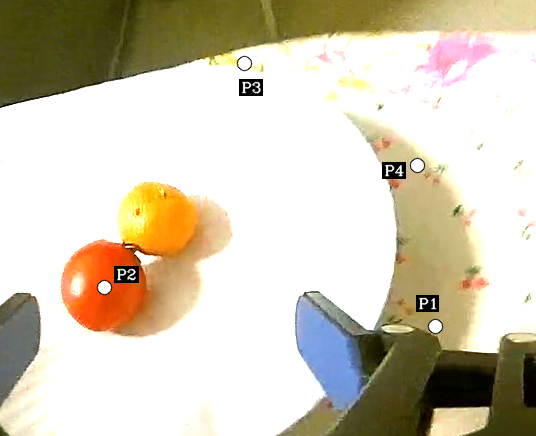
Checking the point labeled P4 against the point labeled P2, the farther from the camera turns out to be the point labeled P4.
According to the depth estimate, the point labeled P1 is 24.8 cm from the camera.
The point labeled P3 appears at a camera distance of 36.6 cm.
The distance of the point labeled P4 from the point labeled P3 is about 13.7 cm.
